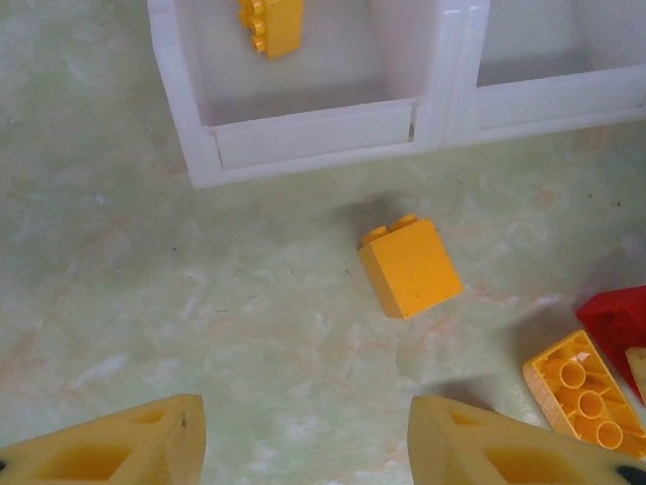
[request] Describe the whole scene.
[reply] Several toy building bricks lie on a pale green, marbled surface, with yellow and red pieces near the right edge. White open containers stand along the top, one of them holding a yellow brick. Two yellowish gripper fingers reach in from the bottom of the view.
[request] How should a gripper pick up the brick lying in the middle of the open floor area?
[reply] Close the fingers on two opposite flat sides of the brick, then lift it straight up.
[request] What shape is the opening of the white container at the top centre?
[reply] Roughly rectangular
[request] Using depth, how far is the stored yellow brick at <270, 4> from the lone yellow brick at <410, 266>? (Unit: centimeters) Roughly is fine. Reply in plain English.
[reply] About 14 centimeters.
